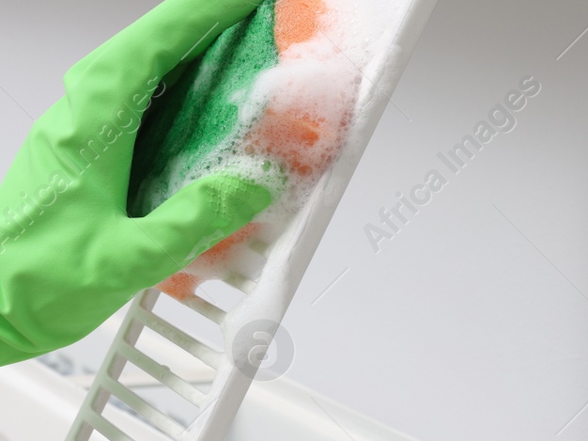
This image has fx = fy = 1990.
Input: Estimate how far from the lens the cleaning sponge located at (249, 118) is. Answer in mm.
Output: 631 millimetres.
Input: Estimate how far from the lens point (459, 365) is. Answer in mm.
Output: 786 millimetres.
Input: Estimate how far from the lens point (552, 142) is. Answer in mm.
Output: 738 millimetres.
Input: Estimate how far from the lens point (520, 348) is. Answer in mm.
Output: 758 millimetres.
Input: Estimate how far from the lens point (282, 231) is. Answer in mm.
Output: 628 millimetres.
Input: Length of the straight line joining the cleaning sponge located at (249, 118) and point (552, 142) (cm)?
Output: 16.2 centimetres.
